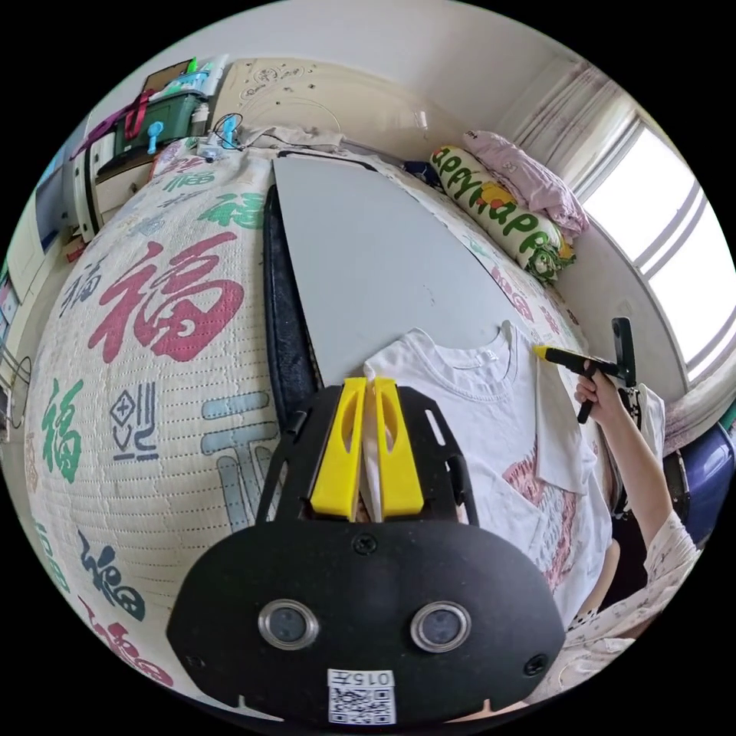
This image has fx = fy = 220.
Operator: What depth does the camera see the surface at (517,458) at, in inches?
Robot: 12.0 in
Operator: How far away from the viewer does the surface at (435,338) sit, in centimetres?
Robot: 35.2 cm
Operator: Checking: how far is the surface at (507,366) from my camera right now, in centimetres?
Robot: 40.1 cm
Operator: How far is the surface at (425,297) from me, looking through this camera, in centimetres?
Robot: 39.7 cm
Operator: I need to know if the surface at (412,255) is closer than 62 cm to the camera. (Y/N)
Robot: Y
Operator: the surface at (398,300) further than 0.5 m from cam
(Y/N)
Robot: N
